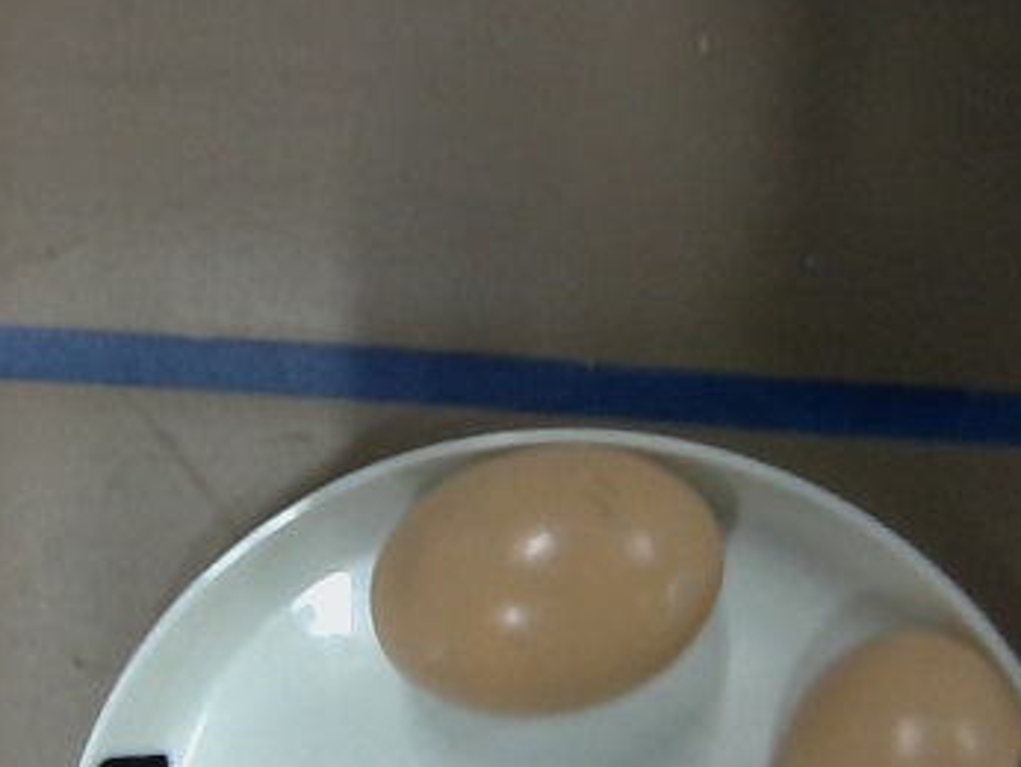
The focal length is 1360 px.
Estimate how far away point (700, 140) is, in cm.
23.9
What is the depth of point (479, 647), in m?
0.220
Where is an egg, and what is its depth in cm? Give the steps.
Location: (538, 585)
Opposite edges: (373, 579), (721, 579)
Size in the image = 721 − 373 = 348 px
Physical size ≈ 5.7 cm
Distance = focal length × physical size ÷ size in the image = 1360 × 5.7 ÷ 348 = 22.3 cm
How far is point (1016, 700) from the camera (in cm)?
22.7
